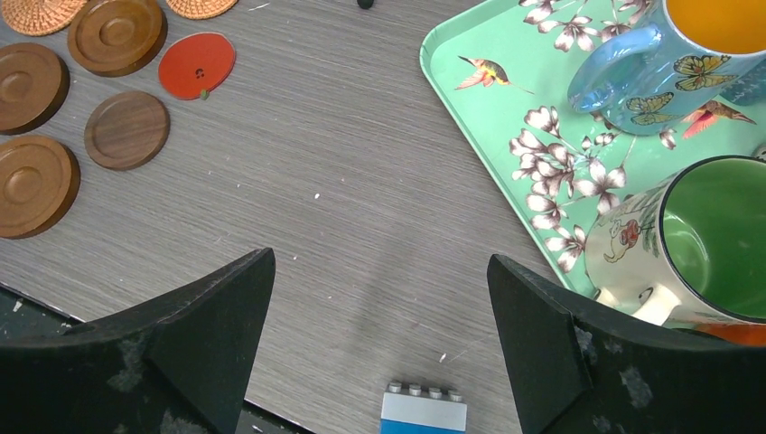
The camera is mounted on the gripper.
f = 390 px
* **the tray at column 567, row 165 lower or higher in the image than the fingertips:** higher
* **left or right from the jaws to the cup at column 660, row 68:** right
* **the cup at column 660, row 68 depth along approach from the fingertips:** 18.3 centimetres
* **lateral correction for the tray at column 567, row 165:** right
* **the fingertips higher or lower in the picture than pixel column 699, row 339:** higher
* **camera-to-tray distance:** 36.3 centimetres
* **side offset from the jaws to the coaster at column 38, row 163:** left: 35.5 centimetres
